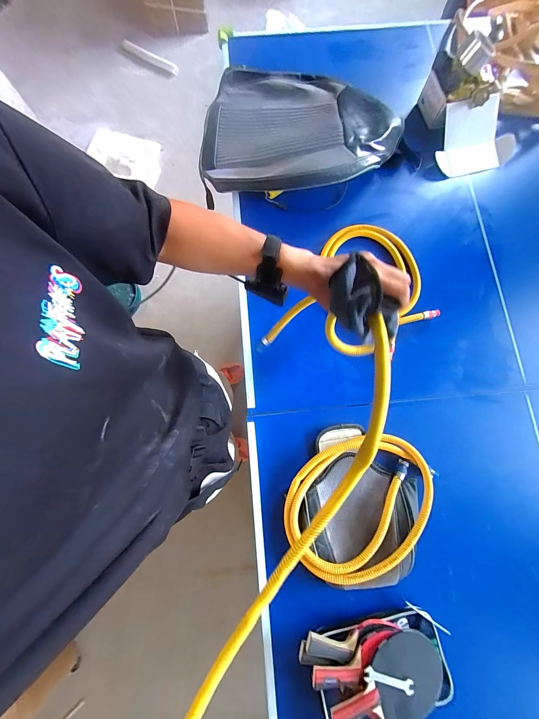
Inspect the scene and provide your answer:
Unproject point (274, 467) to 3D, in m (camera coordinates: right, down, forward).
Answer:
(0.012, 0.275, 0.686)

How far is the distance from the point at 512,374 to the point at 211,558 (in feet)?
4.723

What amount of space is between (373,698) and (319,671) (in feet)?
0.368

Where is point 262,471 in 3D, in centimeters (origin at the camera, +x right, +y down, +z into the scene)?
(-1.9, 28.8, 69.1)

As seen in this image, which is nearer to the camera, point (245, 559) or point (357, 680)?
point (357, 680)

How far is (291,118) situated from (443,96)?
1.662 feet

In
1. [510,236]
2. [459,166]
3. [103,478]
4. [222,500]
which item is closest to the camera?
[103,478]

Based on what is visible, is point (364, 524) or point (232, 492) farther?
point (232, 492)

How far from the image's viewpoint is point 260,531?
2.126 ft

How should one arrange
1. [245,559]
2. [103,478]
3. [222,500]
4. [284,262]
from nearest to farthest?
[103,478], [284,262], [245,559], [222,500]

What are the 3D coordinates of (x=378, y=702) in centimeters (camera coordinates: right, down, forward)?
(21.4, 67.4, 52.9)

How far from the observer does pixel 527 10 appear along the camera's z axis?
107.5 centimetres

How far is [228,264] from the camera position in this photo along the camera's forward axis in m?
0.387

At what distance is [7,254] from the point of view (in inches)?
6.75

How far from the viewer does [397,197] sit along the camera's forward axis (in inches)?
35.24

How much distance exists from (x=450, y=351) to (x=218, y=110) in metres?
1.082

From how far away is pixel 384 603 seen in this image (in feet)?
2.048

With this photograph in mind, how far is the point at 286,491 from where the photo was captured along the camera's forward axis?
0.663 m

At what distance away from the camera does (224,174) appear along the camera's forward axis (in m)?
0.834

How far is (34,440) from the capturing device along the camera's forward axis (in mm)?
171

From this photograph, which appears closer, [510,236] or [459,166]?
[459,166]

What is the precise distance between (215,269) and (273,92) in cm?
97.1

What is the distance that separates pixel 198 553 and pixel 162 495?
127.4cm
